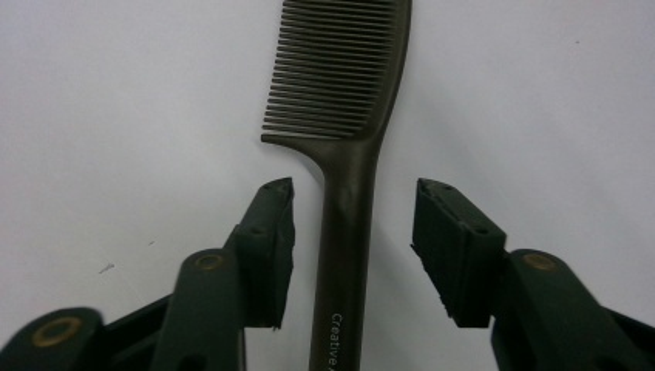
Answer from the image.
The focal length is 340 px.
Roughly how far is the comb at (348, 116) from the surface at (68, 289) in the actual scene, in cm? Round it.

13 cm

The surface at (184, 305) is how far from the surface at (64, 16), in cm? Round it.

14 cm

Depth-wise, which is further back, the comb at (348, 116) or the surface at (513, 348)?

the comb at (348, 116)

